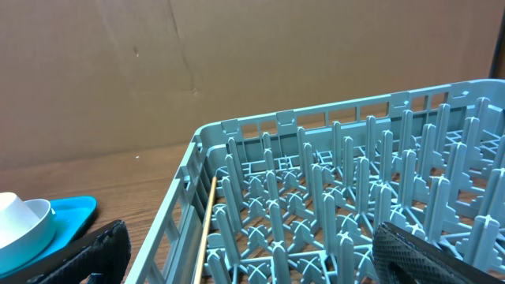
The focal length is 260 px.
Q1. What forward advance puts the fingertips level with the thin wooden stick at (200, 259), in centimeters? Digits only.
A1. 13.2

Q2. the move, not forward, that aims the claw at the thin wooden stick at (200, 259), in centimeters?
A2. left: 5.6; down: 16.8

